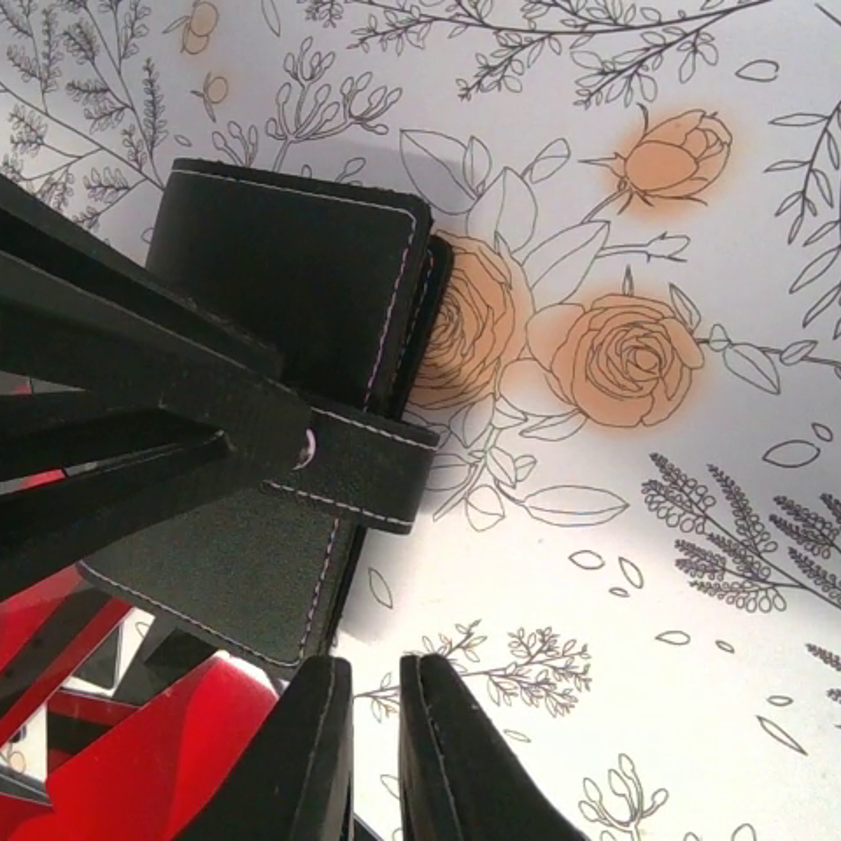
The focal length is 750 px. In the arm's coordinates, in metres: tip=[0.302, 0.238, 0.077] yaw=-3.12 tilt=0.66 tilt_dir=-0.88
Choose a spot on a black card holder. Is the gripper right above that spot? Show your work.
Black card holder: at (303, 254)
Spot straight below the gripper: (533, 606)
Offset right in the image ≈ -0.041 m
Offset up in the image ≈ 0.074 m
Image right, in the arm's axes = (cos(yaw), sin(yaw)) = (cos(-3.12), sin(-3.12)) = (-1.000, -0.022)
Image up, in the arm's axes = (-sin(yaw), cos(yaw)) = (0.022, -1.000)
Move = offset right * image right + offset up * image up = -0.041 * (-1.000, -0.022) + 0.074 * (0.022, -1.000) = (0.043, -0.073) m
New position = tip + move = (0.302, 0.238) + (0.043, -0.073) = (0.345, 0.165) m
Distance to move = sqrt(0.043^2 + (-0.073)^2) = 0.085 m
Lined up (within 0.02 m)? 0.085 >= 0.02, so no
